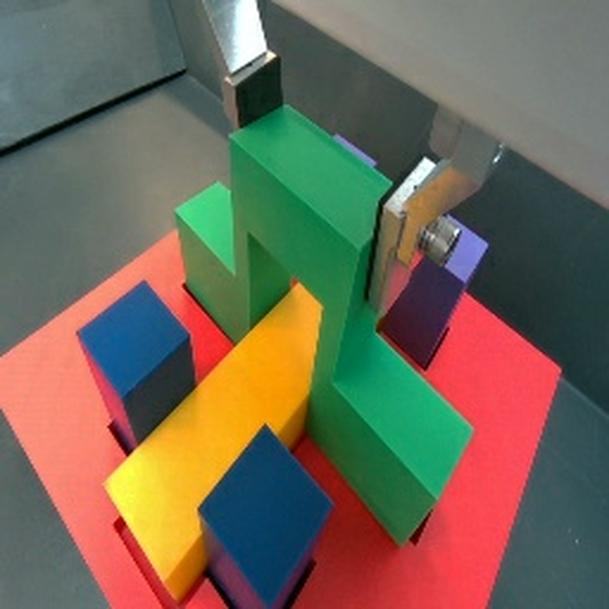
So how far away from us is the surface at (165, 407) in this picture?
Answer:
approx. 15.4 cm
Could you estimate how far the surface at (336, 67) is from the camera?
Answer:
approx. 34.1 cm
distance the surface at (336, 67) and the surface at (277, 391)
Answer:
approx. 26.5 cm
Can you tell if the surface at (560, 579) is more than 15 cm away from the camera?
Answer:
yes
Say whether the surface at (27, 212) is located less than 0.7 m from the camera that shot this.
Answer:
yes
